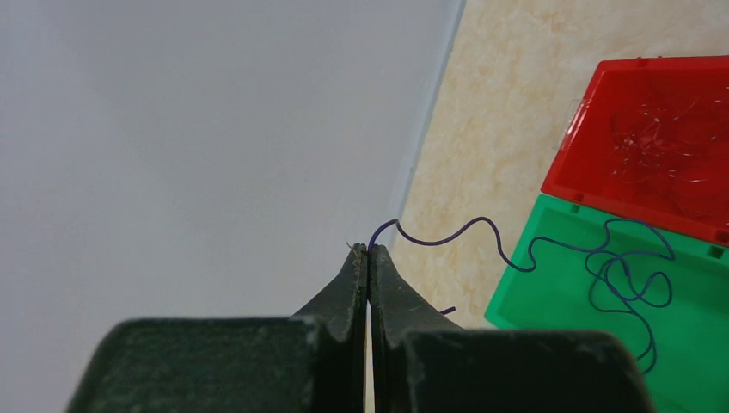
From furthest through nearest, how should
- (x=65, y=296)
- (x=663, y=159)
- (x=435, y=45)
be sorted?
(x=435, y=45) > (x=65, y=296) > (x=663, y=159)

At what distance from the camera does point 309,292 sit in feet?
1.815

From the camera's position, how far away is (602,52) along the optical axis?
1.276ft

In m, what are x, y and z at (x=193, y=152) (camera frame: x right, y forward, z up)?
(-0.210, 0.439, 0.064)

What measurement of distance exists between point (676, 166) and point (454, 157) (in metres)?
0.259

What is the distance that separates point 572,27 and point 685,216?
9.94 inches

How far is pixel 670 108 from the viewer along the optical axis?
11.78 inches

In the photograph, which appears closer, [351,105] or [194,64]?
[194,64]

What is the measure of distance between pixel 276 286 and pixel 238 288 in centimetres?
5.2

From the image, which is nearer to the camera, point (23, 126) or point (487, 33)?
point (23, 126)

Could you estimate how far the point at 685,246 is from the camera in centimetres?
23.0

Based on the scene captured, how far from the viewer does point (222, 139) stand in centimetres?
45.4

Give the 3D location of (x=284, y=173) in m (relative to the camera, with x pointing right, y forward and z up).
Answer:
(-0.117, 0.504, 0.045)

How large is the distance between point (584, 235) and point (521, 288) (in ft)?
0.274

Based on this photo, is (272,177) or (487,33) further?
(487,33)

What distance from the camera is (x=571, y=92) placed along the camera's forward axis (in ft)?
1.330

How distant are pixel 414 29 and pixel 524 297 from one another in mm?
449

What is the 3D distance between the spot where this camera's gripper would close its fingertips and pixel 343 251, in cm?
43.0

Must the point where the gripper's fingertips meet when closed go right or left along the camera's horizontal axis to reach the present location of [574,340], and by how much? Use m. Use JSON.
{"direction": "right", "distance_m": 0.018}

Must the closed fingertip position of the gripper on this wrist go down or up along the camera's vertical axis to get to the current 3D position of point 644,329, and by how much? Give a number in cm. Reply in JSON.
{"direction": "down", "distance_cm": 8.0}

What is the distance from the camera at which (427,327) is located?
73 mm

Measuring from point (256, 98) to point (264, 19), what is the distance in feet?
0.320

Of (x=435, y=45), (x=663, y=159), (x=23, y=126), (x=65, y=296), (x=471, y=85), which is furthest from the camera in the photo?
(x=435, y=45)

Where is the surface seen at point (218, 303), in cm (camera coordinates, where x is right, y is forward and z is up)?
(-19.7, 48.0, -12.6)

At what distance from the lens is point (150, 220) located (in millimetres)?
424

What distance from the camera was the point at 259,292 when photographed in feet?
1.670

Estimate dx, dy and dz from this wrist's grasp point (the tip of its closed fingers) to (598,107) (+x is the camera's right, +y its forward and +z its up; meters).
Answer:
(0.191, 0.159, 0.102)
